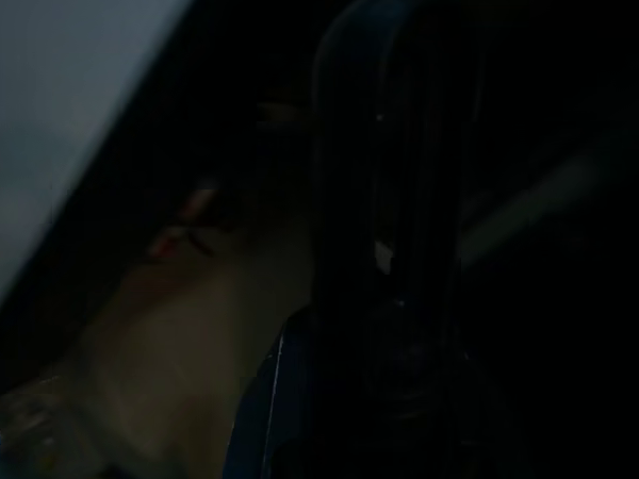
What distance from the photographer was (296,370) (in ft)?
0.25

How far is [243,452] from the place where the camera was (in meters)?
0.07

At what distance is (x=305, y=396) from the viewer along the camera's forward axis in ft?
0.24

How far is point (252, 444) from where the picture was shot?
0.07 m

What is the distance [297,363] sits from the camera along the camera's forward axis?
77 millimetres

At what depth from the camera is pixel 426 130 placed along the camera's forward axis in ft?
0.23

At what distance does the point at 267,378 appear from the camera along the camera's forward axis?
0.07 metres

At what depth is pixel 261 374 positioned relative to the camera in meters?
0.08

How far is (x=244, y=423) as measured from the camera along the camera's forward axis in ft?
0.23

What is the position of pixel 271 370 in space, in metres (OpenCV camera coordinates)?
(-0.009, 0.023, 0.076)

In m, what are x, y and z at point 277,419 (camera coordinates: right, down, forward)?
(-0.007, 0.029, 0.069)

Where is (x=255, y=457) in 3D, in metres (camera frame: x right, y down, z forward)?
(-0.010, 0.032, 0.064)
